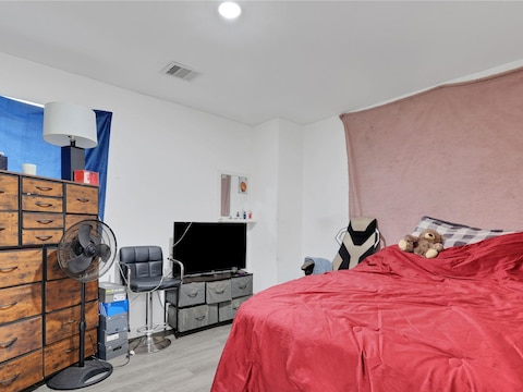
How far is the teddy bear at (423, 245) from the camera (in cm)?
276.2
